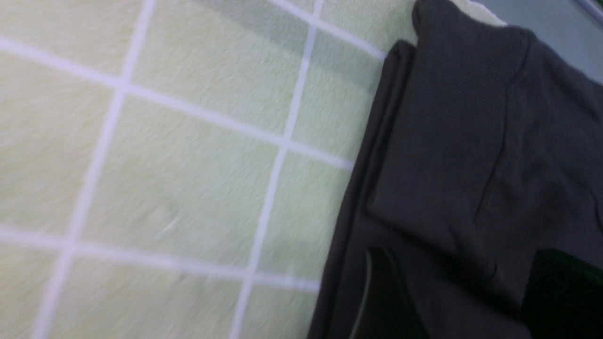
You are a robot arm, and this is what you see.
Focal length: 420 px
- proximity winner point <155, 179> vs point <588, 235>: Point <155, 179>.
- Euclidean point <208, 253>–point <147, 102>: 4.2 cm.
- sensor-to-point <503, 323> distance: 16.4 cm.
